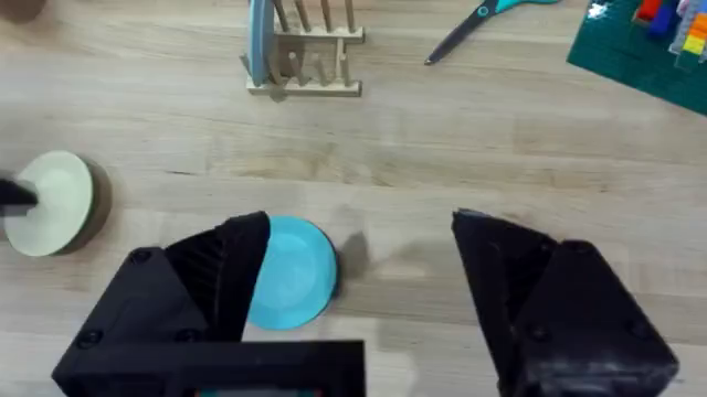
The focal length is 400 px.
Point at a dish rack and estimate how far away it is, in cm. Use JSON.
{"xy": [309, 55], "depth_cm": 46.5}
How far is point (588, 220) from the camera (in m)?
0.42
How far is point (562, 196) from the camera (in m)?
0.42
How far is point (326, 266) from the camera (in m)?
0.41
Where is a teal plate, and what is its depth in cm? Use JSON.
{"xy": [289, 271], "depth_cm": 41.5}
